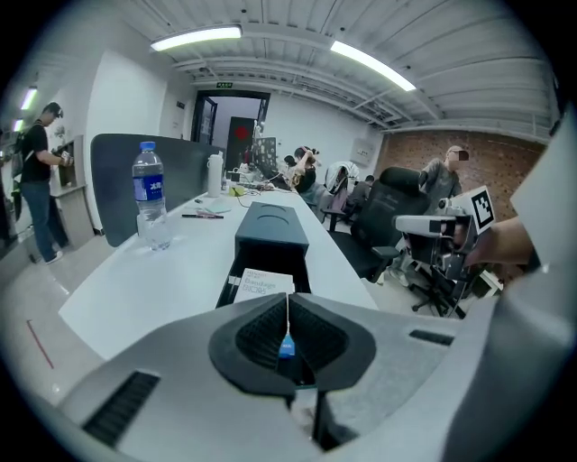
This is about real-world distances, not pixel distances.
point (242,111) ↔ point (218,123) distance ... 0.75 m
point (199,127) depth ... 2.64 m
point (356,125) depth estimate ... 2.87 m
